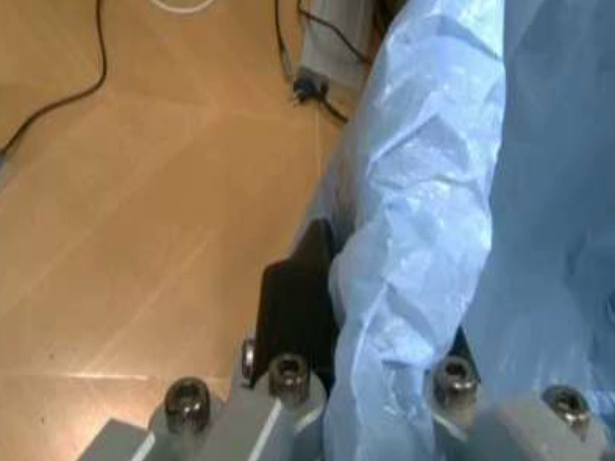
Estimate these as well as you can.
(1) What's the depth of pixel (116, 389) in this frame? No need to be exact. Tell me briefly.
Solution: Relative to the camera, pixel (116, 389) sits at a depth of 80 centimetres.
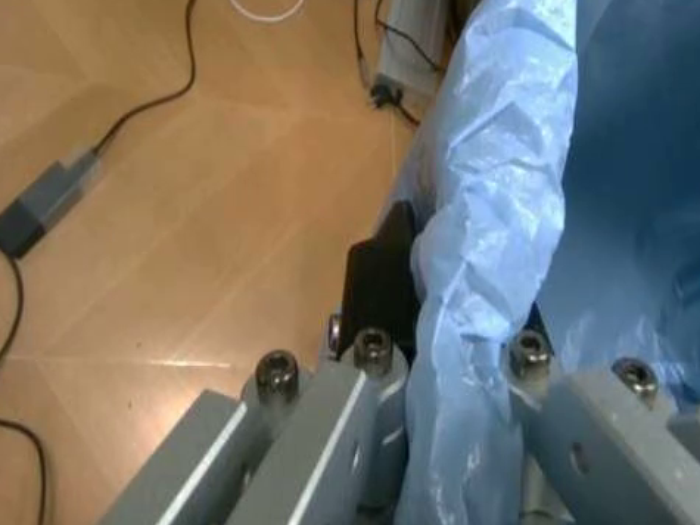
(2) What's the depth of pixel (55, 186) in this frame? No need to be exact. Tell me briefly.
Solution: Relative to the camera, pixel (55, 186) sits at a depth of 84 centimetres.
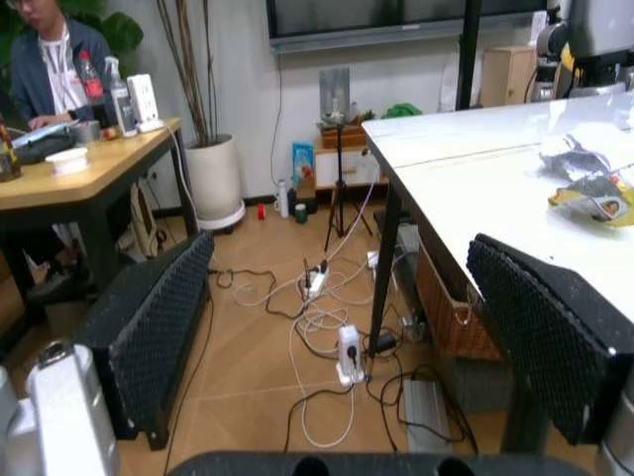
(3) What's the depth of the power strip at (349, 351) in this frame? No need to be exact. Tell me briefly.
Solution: Relative to the camera, the power strip at (349, 351) sits at a depth of 125 centimetres.
